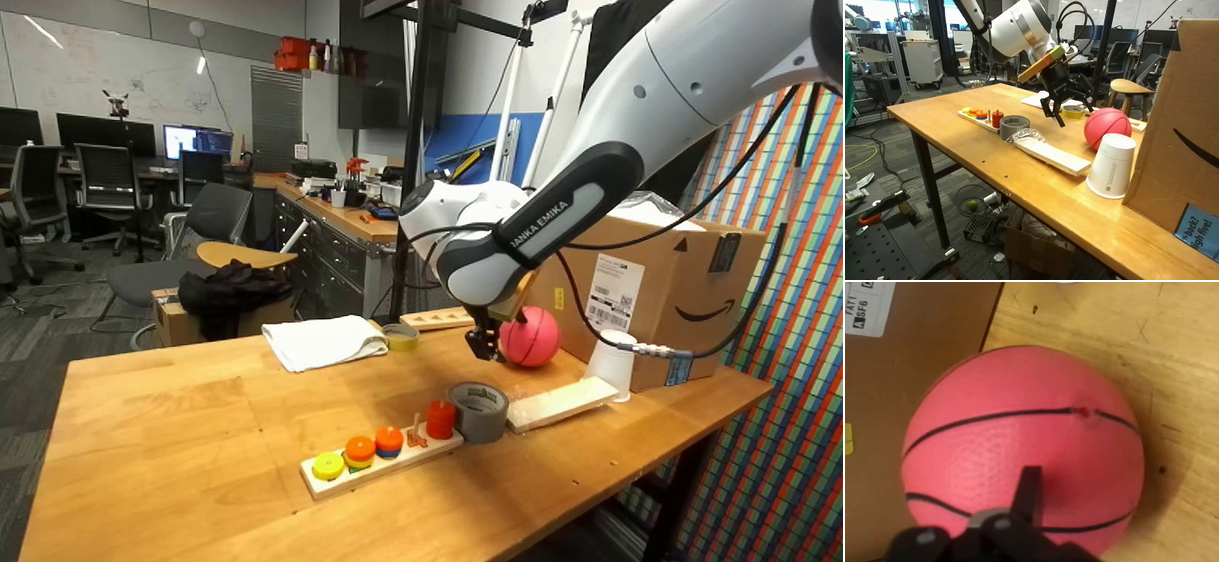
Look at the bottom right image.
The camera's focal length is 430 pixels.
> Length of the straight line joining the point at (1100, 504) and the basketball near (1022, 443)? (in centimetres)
4.1
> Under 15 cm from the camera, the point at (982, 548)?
Yes
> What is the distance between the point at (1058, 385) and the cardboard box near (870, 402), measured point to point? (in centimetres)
16.9
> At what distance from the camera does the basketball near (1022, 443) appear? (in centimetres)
16.5
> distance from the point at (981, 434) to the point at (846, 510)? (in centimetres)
21.2
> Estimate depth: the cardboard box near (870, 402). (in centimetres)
29.8
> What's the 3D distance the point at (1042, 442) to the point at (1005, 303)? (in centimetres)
18.5
